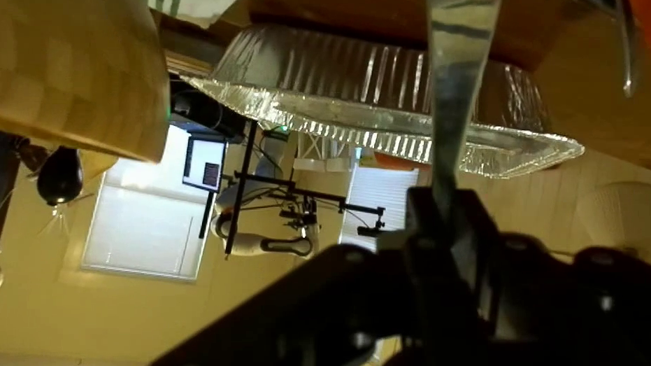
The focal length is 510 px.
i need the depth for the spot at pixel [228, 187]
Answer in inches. ~89.0in
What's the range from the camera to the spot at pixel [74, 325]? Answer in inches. ~146.0in
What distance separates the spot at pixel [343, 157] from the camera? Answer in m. ~3.215m
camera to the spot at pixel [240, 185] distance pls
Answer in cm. ~209.4cm
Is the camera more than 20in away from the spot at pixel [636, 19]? no
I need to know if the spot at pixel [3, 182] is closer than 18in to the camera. no
